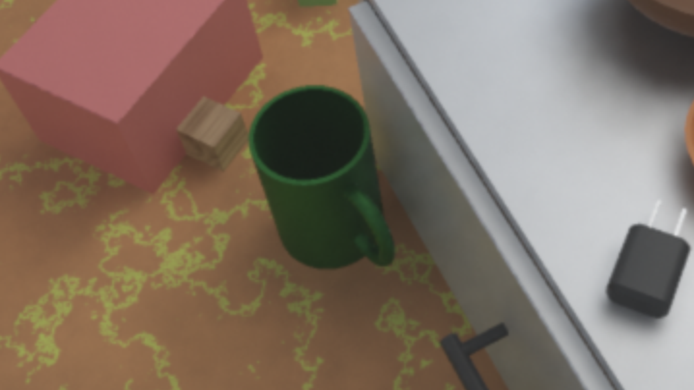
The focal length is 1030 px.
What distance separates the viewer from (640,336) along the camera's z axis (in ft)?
1.508

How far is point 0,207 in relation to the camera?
0.751 metres

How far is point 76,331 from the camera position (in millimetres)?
697

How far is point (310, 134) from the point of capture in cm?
68.0

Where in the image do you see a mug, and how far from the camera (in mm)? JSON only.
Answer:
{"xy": [316, 149], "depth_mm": 696}

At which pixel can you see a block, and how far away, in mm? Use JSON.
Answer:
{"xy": [213, 134], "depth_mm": 725}

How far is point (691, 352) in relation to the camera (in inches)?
17.83

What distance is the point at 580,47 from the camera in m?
0.546
